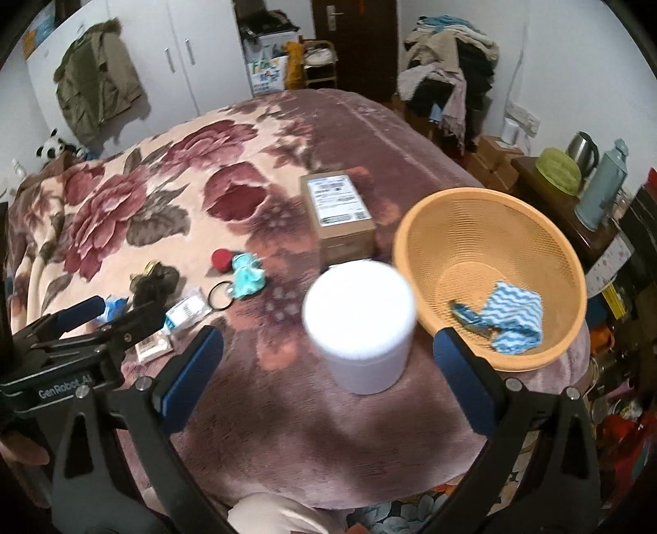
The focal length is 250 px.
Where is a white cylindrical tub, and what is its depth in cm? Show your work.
Position in the image: (359, 324)
Opposite edges: (318, 352), (413, 295)
Size in pixels = √((413 - 318)² + (352 - 295)²) = 111 px
Real size ≈ 9.1 cm
Depth = focal length · real size / size in pixels = 250 · 9.1 / 111 = 20.5 cm
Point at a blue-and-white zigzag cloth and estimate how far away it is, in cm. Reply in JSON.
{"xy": [513, 316], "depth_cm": 25.4}
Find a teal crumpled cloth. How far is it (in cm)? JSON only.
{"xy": [246, 275], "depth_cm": 36.8}
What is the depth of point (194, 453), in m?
0.232
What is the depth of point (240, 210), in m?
0.498
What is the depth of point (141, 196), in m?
0.625
